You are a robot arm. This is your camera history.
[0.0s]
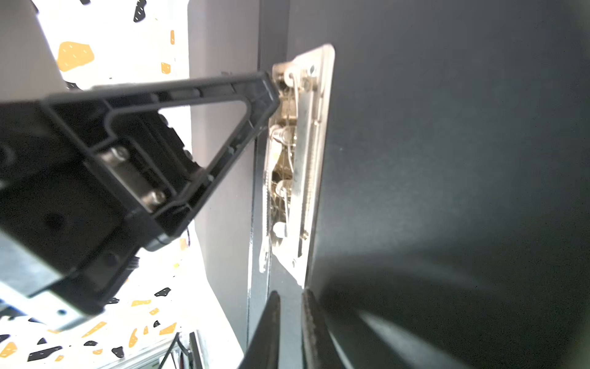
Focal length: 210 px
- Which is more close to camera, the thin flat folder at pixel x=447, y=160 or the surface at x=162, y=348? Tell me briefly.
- The thin flat folder at pixel x=447, y=160, it seems.
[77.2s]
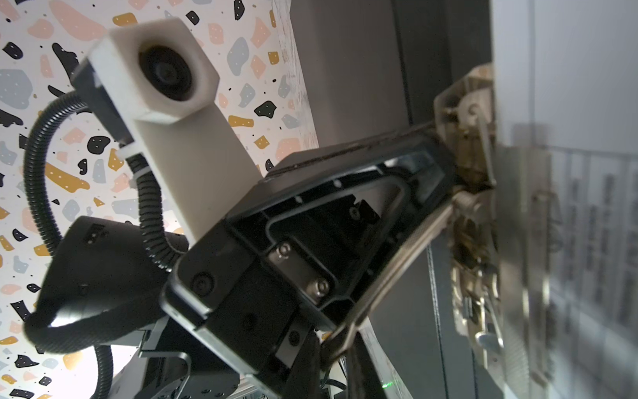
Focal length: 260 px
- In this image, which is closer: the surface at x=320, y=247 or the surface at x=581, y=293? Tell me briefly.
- the surface at x=581, y=293
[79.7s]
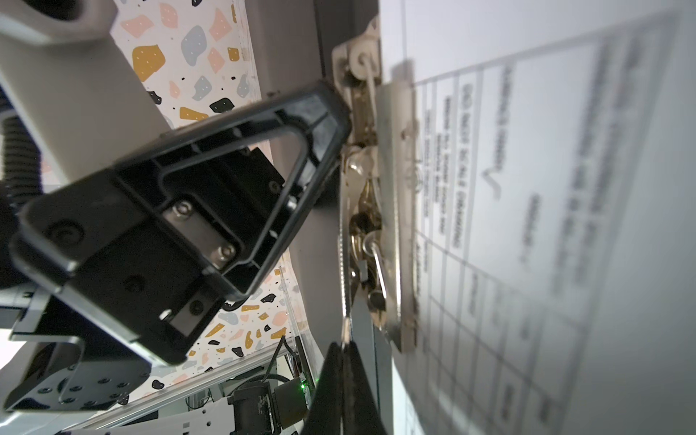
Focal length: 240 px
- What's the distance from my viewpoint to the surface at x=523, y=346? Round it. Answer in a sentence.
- It's about 4 cm away.
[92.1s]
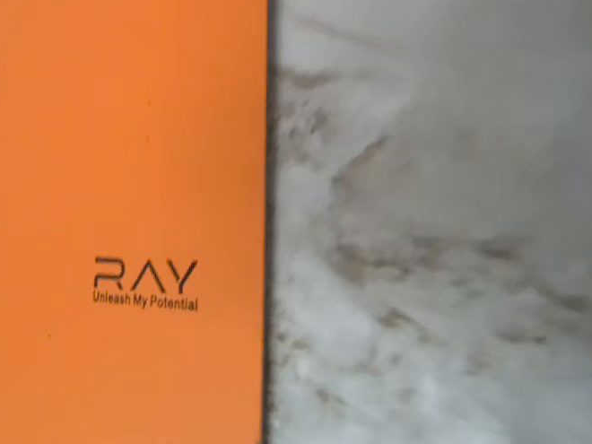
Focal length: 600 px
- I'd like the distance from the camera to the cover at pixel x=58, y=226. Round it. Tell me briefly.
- Approximately 20 cm.
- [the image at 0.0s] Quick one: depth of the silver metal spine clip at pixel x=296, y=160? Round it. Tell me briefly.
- Looks like 8 cm.
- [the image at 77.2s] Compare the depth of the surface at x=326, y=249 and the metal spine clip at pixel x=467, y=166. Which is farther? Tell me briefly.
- the surface at x=326, y=249
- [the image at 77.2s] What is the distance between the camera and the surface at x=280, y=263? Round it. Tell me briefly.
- 11 cm or so.
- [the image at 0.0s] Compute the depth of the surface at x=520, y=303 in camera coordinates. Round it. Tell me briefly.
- Somewhere near 4 cm.
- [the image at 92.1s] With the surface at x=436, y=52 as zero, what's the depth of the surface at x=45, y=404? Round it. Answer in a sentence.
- Depth difference is 4 cm.
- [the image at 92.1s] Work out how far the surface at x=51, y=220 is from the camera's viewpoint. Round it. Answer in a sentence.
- The surface at x=51, y=220 sits about 20 cm away.
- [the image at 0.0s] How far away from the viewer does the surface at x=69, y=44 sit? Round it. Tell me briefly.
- 36 cm, roughly.
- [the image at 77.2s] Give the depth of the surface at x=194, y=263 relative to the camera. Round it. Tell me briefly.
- 9 cm.
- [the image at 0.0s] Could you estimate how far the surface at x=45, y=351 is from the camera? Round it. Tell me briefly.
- 51 cm, roughly.
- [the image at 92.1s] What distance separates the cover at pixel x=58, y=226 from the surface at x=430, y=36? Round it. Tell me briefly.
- roughly 13 cm
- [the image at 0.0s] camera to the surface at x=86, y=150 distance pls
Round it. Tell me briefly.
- Depth: 7 cm.
